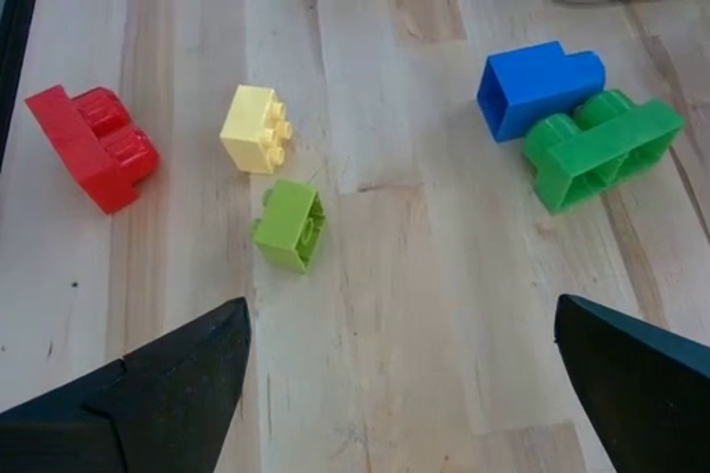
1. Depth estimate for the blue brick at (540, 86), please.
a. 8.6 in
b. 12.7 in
a
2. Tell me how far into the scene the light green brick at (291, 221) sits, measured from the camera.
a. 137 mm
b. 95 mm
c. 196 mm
c
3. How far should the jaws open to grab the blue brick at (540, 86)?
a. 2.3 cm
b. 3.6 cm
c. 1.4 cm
b
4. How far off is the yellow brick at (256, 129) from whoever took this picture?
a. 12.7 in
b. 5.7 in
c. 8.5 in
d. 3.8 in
c
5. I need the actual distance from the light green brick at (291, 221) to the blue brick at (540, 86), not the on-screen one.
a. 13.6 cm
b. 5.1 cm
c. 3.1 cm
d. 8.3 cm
a
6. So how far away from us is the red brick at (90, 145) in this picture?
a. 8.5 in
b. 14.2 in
a
